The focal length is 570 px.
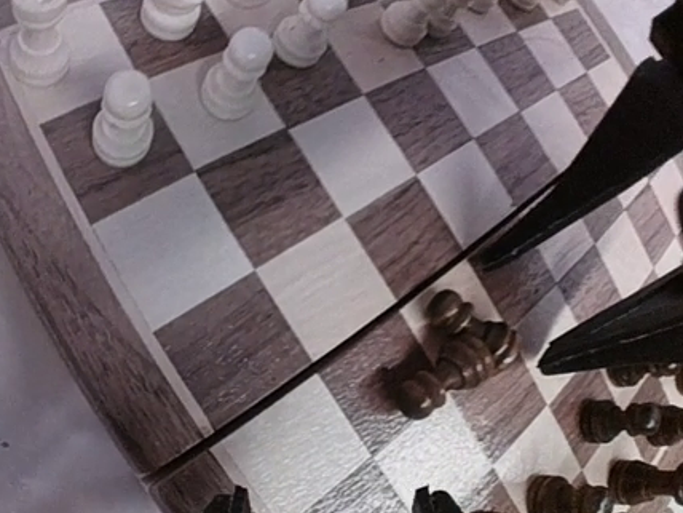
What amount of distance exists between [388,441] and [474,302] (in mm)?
51

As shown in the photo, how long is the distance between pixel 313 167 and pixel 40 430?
105 mm

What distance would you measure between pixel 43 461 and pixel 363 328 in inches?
3.75

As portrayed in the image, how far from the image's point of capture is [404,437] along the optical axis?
0.150 m

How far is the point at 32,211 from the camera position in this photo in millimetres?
121

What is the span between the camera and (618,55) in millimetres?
253

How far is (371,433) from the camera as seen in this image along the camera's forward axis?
0.145m

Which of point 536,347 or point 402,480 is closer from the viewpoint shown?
point 402,480

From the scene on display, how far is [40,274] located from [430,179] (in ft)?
0.381

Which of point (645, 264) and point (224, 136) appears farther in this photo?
point (645, 264)

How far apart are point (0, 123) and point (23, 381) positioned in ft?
0.222

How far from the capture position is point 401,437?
14.9 cm

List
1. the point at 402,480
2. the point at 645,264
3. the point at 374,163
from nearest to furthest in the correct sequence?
the point at 402,480, the point at 374,163, the point at 645,264

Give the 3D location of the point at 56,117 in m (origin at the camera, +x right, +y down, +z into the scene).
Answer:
(-0.073, -0.035, 0.128)

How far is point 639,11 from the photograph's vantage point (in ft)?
1.103

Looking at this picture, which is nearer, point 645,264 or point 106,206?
point 106,206

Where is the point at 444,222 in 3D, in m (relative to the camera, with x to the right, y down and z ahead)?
(0.032, -0.010, 0.173)

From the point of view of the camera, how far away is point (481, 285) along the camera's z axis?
173 millimetres

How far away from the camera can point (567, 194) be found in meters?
0.137

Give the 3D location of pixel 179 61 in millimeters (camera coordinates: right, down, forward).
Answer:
(-45, -54, 147)

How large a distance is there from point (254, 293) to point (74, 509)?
0.078 m

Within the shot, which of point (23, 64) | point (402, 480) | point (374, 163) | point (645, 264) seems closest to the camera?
point (23, 64)

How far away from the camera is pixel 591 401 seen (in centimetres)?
18.3
